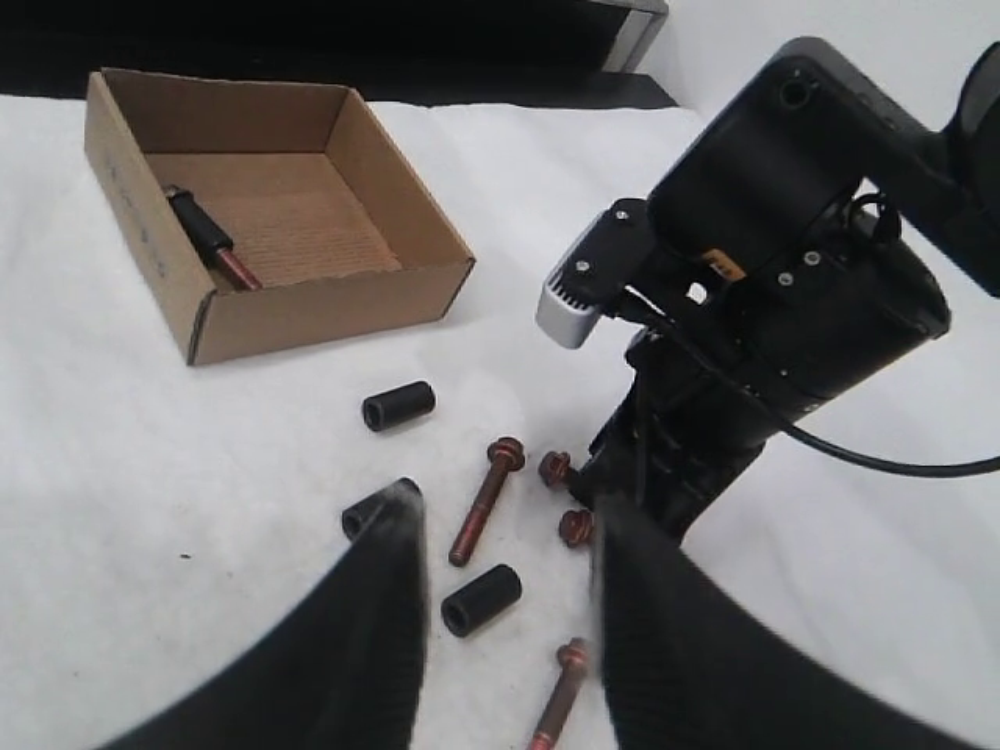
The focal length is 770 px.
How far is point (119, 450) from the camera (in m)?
0.31
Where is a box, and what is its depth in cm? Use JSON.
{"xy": [292, 164], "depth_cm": 47.5}
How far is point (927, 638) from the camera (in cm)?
43.7
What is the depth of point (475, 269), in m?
0.49
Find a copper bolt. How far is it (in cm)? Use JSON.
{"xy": [505, 453], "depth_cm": 38.2}
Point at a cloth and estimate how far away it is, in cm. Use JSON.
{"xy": [175, 496], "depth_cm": 30.8}
